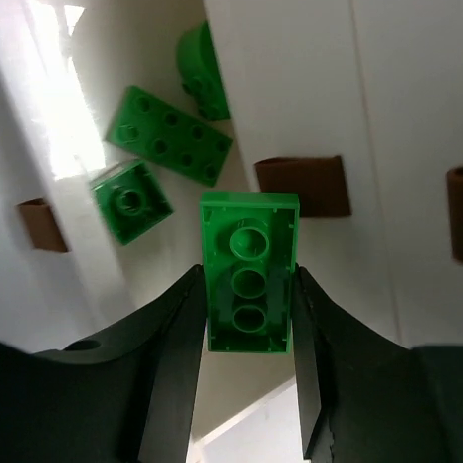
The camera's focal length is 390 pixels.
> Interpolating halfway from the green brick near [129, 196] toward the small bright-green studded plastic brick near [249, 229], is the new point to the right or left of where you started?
right
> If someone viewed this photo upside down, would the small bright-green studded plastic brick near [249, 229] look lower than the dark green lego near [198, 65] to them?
no
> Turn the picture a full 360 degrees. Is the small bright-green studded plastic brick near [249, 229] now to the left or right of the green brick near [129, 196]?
right
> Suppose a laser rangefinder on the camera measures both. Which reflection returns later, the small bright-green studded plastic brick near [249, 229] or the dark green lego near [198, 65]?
the dark green lego
